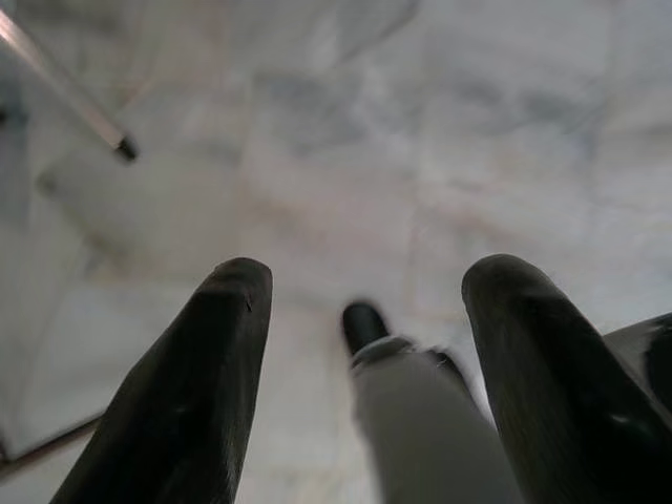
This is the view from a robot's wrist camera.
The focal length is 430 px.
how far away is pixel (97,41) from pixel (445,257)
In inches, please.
Close to 27.2 inches.

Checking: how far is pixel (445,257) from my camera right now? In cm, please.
Pixel (445,257) sits about 64.8 centimeters away.

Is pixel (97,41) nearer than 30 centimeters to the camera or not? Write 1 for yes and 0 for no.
0

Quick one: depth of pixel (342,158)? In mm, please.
That's 646 millimeters.

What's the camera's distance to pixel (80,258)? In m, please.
Looks like 0.657 meters.

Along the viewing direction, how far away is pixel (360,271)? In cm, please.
Its depth is about 64.7 centimeters.

